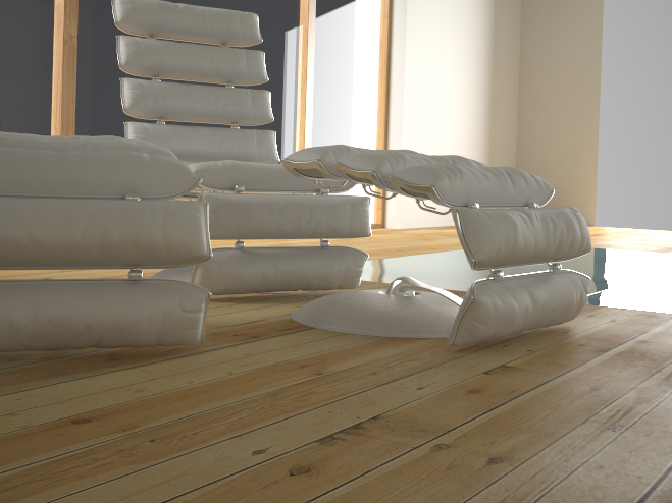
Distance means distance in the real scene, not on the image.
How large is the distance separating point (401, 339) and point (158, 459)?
96cm

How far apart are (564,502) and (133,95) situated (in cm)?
231

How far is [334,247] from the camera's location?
8.98 feet

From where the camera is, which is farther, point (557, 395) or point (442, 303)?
point (442, 303)

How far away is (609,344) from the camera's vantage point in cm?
205

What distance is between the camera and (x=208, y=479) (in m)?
1.07

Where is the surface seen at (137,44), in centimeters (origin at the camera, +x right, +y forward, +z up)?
(-68, 304, 71)

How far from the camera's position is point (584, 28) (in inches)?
303

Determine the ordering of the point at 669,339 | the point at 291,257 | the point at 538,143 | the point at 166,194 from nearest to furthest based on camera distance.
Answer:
the point at 166,194 → the point at 669,339 → the point at 291,257 → the point at 538,143

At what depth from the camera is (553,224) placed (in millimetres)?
2088

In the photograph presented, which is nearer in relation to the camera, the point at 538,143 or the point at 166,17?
the point at 166,17

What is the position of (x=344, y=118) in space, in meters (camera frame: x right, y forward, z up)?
(0.05, 5.98, 0.89)

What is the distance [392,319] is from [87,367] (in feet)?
2.42

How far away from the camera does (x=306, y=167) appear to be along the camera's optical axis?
2138 mm

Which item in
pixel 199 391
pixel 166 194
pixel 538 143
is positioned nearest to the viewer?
pixel 199 391

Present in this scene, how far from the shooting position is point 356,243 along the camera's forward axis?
16.0ft

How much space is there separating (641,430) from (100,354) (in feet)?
3.26

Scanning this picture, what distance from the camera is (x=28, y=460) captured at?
1119mm

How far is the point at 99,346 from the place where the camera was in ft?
5.65

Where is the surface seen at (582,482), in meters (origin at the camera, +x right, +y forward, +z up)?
(0.30, 1.11, -0.28)

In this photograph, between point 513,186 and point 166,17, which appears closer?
point 513,186

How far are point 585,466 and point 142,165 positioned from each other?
1.06 meters

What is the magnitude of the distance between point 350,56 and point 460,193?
418 centimetres
